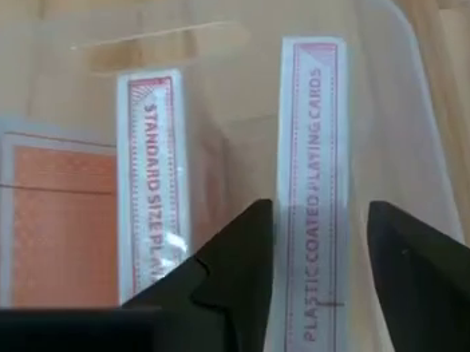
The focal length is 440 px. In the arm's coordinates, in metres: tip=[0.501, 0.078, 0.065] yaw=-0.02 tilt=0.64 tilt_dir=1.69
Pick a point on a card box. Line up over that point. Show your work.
Card box: pixel (312, 171)
Going straight down, the gripper lands at: (325, 222)
Offset right in the picture ≈ -0.003 m
Offset up in the picture ≈ 0.012 m
Picture right, in the arm's axes = (cos(yaw), sin(yaw)) = (cos(-0.02), sin(-0.02)) = (1.000, -0.020)
Picture up, in the arm's axes = (-sin(yaw), cos(yaw)) = (0.020, 1.000)
Move = offset right × picture right + offset up × picture up = -0.003 × (1.000, -0.020) + 0.012 × (0.020, 1.000) = (-0.003, 0.012) m
Target = tip + move = (0.501, 0.078) + (-0.003, 0.012) = (0.498, 0.090) m
Distance to move = √((-0.003)² + 0.012²) = 0.012 m
Lined up to begin with (within 0.02 m)? 0.012 < 0.02, so yes
